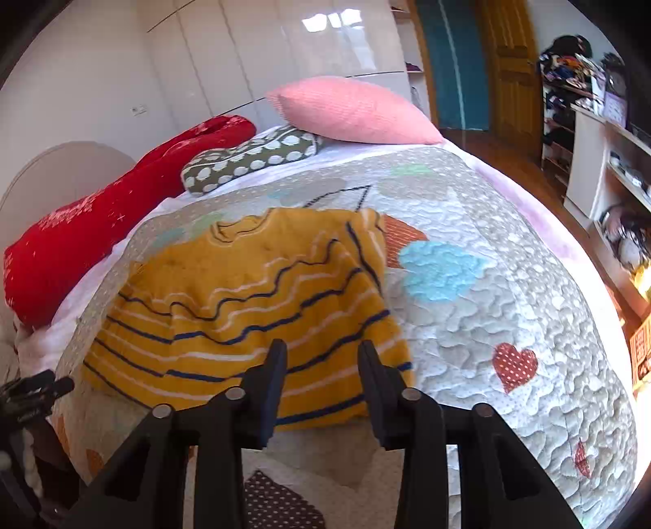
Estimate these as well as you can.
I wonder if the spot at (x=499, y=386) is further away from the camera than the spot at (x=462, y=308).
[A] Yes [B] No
[B]
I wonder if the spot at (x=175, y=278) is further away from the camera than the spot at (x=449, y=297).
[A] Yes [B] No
[A]
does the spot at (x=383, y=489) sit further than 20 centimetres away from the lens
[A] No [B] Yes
[A]
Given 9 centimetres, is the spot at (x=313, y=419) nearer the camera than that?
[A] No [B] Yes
[A]
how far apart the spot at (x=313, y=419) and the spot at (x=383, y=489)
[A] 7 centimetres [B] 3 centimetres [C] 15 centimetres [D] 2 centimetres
[A]
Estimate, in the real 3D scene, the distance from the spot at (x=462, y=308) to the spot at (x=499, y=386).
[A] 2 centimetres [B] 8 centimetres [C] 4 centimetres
[B]
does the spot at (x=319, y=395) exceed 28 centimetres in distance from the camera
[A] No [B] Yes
[A]
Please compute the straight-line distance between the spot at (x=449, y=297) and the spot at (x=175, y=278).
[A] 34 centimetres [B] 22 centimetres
[A]
